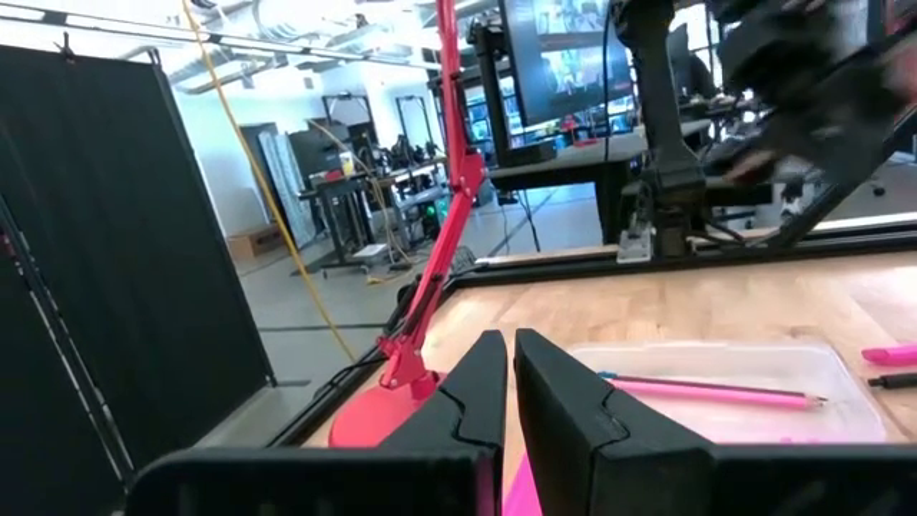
Aligning the claw with the black-grip pen in the gripper frame takes thirty-two centimetres right and sixteen centimetres down.
Along the gripper's pointing direction, the black-grip pen lies ahead of the fingertips by twenty-two centimetres.
